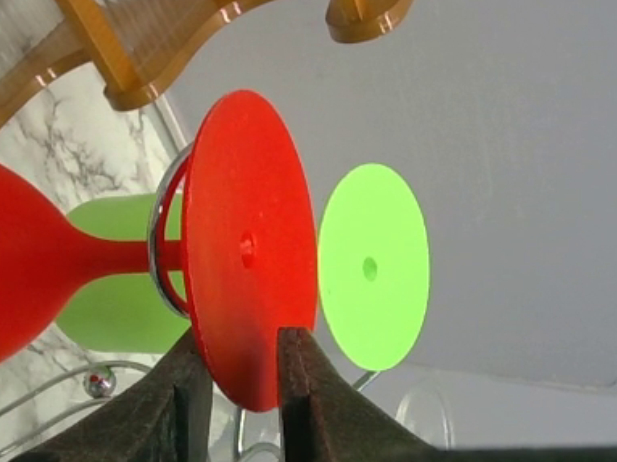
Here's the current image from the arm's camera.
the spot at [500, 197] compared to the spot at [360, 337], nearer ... the spot at [360, 337]
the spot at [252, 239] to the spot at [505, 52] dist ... 397 millimeters
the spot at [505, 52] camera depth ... 488 millimeters
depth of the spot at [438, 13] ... 488 millimeters
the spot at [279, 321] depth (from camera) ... 159 millimeters
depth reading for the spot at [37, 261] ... 163 millimeters
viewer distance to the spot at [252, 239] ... 151 millimeters
